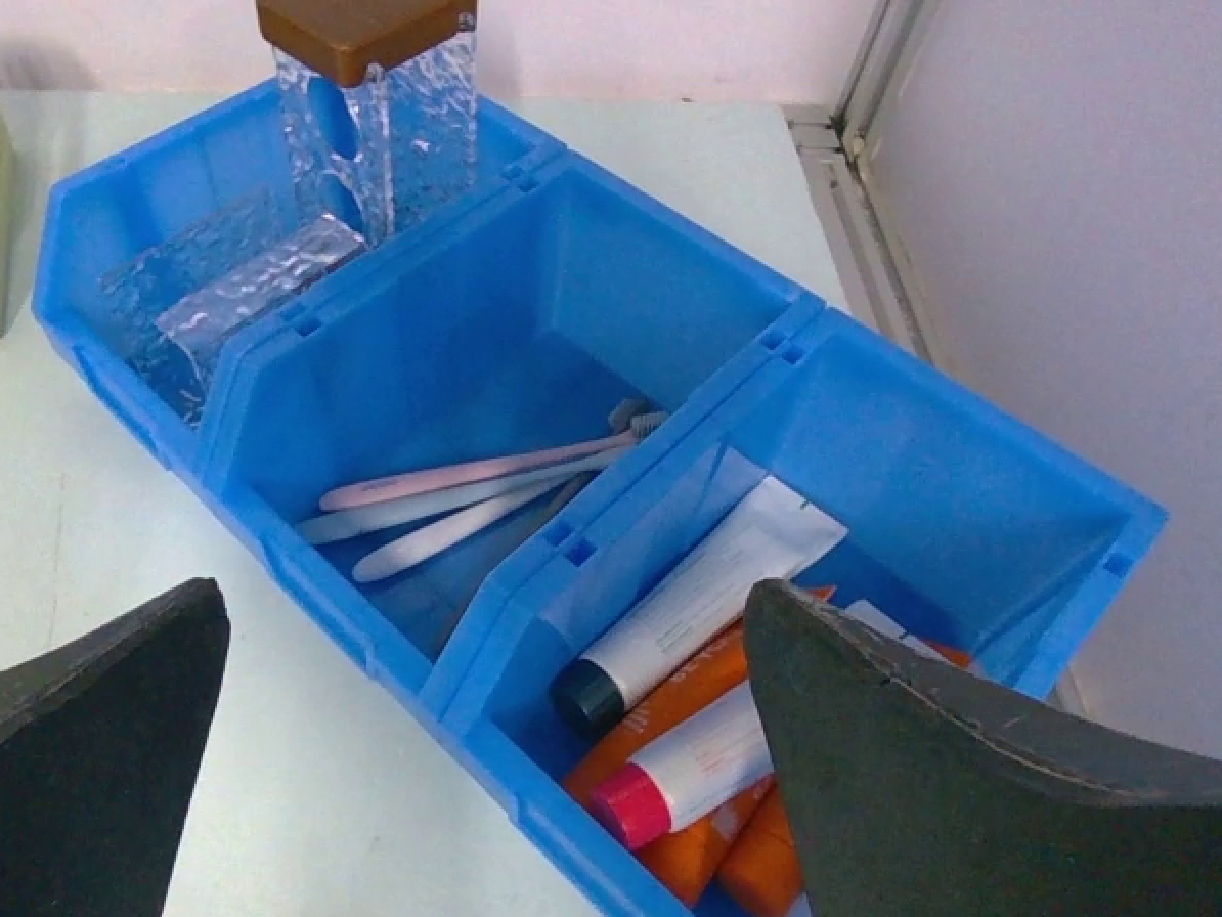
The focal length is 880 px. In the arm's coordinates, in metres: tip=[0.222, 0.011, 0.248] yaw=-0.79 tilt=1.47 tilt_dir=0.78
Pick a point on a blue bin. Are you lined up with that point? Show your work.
Blue bin: at (997, 541)
Spot straight below the gripper: (488, 874)
Offset right in the picture ≈ 0.219 m
Offset up in the picture ≈ 0.121 m
Picture right, in the arm's axes = (cos(yaw), sin(yaw)) = (cos(-0.79), sin(-0.79)) = (0.704, -0.710)
Picture up, in the arm's axes = (-sin(yaw), cos(yaw)) = (0.710, 0.704)
Move = offset right · picture right + offset up · picture up = 0.219 · (0.704, -0.710) + 0.121 · (0.710, 0.704) = (0.240, -0.070) m
Goal = tip + move = (0.222, 0.011) + (0.240, -0.070) = (0.462, -0.059) m
Distance to move = √(0.240² + (-0.070)²) = 0.250 m
Lined up (within 0.02 m)? 0.250 ≥ 0.02, so no
